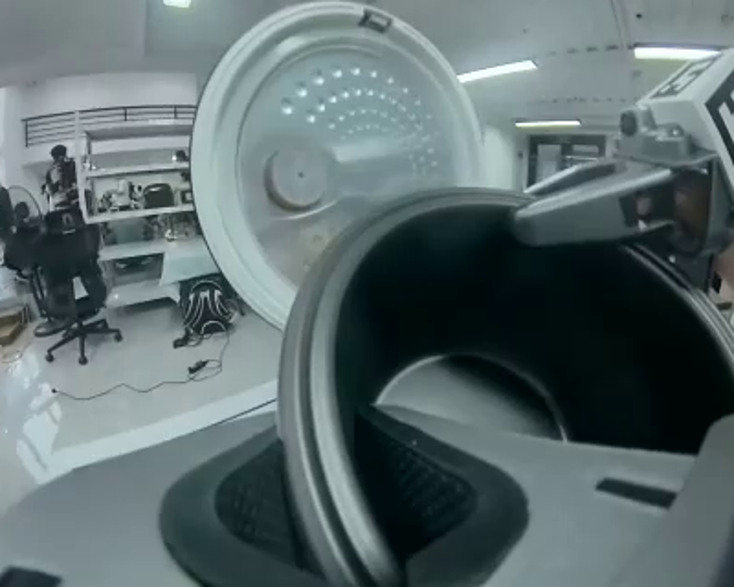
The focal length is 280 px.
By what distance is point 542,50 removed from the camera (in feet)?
7.705

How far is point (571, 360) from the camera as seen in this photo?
17.0 cm

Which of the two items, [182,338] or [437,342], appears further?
[182,338]

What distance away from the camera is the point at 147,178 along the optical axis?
7.318 feet

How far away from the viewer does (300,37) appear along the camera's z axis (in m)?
0.138

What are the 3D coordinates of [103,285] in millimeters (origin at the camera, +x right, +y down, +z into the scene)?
(-2102, -33, 1655)

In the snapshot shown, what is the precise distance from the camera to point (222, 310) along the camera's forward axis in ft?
6.779

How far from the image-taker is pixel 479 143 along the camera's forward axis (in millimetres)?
250

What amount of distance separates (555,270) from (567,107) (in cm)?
594.0

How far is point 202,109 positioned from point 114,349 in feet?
8.261

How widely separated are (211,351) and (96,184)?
224.7 cm

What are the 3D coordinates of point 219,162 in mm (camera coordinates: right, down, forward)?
(-85, -76, 136)

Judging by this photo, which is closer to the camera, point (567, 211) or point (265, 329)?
point (567, 211)

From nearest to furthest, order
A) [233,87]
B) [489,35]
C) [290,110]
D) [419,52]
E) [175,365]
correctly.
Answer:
[233,87], [290,110], [419,52], [175,365], [489,35]

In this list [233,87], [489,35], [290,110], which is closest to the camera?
[233,87]

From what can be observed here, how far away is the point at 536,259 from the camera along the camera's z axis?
0.535 ft

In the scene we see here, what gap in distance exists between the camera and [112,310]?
2.172m

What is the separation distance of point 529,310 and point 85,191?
10.291 feet

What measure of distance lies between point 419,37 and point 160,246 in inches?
121.50

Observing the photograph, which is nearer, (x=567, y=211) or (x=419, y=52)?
(x=567, y=211)

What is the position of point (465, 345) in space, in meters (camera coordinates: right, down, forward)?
(0.065, 0.035, 0.180)

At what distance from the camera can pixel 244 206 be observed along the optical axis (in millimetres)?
158

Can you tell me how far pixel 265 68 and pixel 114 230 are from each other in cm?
386.7
